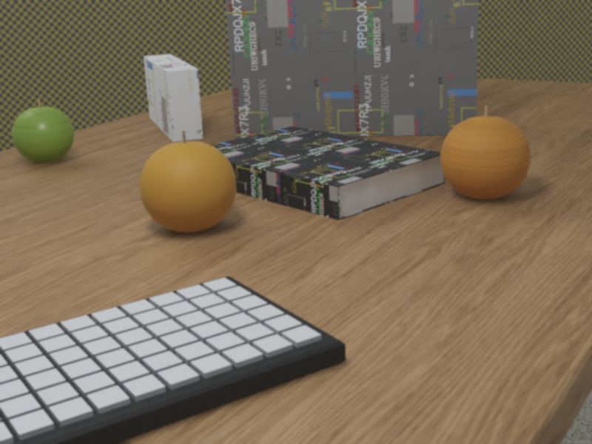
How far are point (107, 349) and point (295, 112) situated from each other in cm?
60.7

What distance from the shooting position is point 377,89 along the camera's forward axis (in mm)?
1015

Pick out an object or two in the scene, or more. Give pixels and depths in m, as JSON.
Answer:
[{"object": "box", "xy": [174, 97], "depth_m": 1.036}]

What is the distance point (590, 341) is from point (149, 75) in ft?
2.64

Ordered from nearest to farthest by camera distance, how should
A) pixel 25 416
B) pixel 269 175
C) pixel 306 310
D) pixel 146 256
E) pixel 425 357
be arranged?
pixel 25 416, pixel 425 357, pixel 306 310, pixel 146 256, pixel 269 175

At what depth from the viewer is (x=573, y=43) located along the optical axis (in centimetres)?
458.9

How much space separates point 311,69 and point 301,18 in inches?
2.37

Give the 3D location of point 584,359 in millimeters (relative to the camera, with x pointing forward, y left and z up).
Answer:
(475, -160, -76)

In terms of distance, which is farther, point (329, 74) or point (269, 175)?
point (329, 74)

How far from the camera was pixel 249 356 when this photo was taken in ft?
1.50

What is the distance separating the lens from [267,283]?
60.1cm

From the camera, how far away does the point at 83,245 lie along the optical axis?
696mm

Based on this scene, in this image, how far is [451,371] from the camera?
1.530 ft

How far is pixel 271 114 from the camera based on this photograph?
104.0cm

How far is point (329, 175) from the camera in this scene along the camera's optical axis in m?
0.75

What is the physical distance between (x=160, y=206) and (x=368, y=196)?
18.4 cm

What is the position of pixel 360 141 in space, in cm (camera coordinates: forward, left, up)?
(87.4, -6.5, 8.2)

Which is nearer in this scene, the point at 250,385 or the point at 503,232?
the point at 250,385
